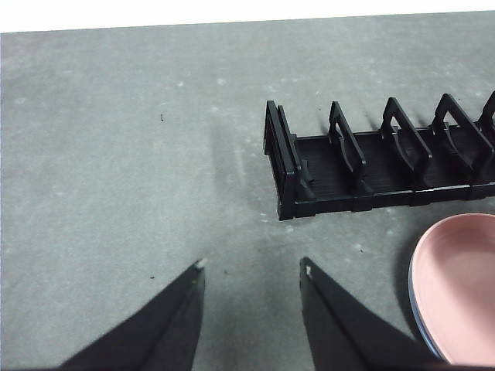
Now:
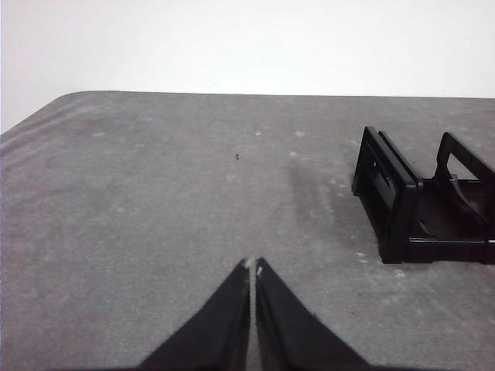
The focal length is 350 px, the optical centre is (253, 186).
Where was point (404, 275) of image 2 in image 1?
[292, 230]
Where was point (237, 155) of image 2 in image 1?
[161, 116]
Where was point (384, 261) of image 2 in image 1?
[280, 218]
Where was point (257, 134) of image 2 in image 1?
[180, 84]
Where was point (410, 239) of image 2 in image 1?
[296, 203]
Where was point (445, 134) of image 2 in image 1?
[333, 102]
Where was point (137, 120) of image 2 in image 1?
[55, 75]
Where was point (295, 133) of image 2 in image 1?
[217, 80]
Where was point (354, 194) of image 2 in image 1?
[265, 153]
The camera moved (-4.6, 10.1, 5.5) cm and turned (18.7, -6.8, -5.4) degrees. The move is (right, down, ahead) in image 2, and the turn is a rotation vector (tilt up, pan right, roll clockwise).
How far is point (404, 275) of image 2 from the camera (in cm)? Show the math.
Match in image 1: (292, 230)
Lens distortion: small
Corrected for the turn = (292, 230) rotated by (-18.7, 6.8, 5.4) degrees = (331, 364)
Parallax in y = 364 - 275 = 89 px
Pixels from centre = 364 - 186 = 178 px
Depth = (focal length * move down - pixels from centre * move ahead) / parallax = (350 * 10.1 - 178 * 5.5) / 89 = (3535 - 979) / 89 = 2556 / 89 = 28.7 cm
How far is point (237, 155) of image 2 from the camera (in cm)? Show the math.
Match in image 1: (161, 116)
Lens distortion: small
Corrected for the turn = (161, 116) rotated by (-18.7, 6.8, 5.4) degrees = (207, 226)
Parallax in y = 226 - 155 = 71 px
Pixels from centre = 226 - 186 = 40 px
Depth = (focal length * move down - pixels from centre * move ahead) / parallax = (350 * 10.1 - 40 * 5.5) / 71 = (3535 - 220) / 71 = 3315 / 71 = 46.7 cm
